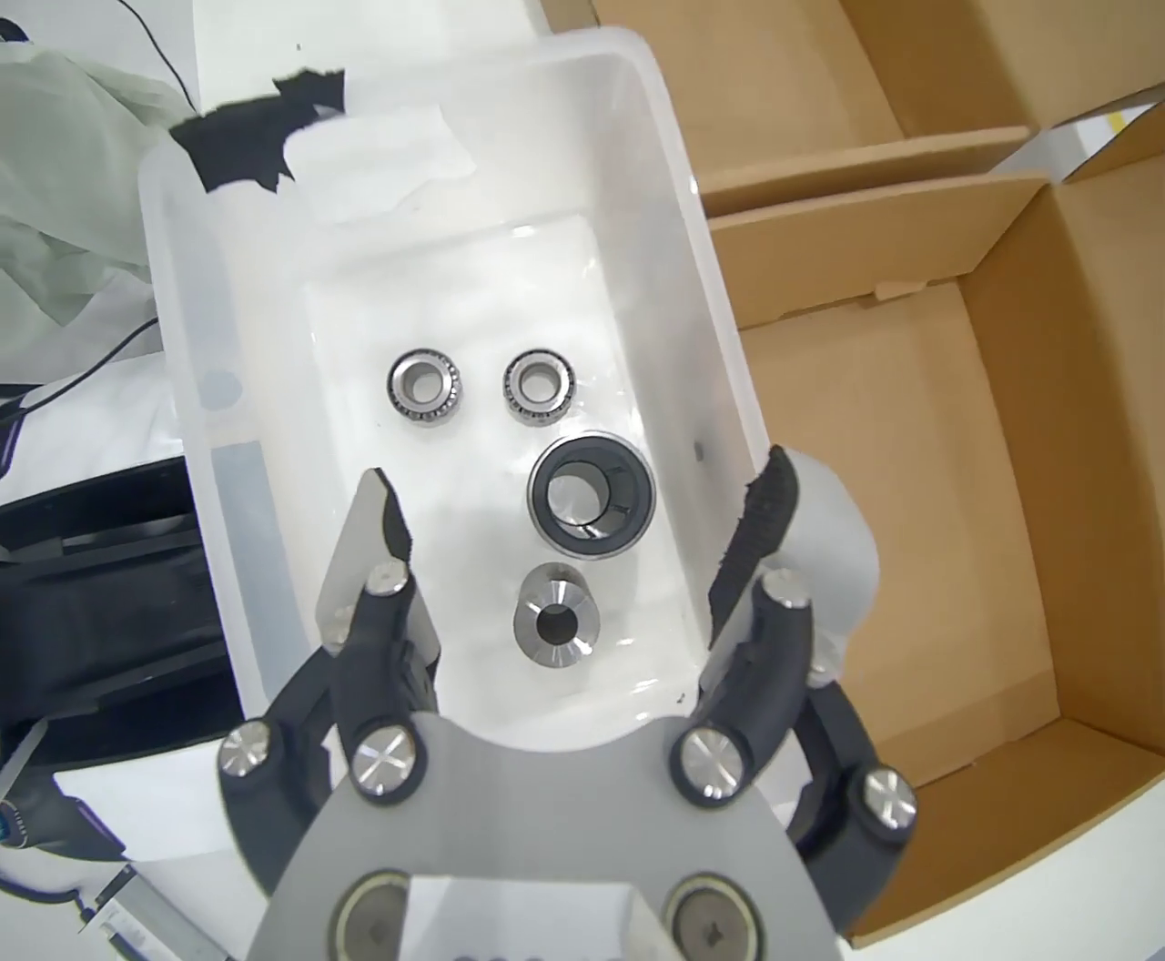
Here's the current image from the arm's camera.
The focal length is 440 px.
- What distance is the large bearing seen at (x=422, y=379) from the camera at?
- 23.6 centimetres
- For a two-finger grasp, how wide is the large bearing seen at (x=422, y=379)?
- 3.7 centimetres
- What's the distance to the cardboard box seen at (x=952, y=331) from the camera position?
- 25.2 centimetres
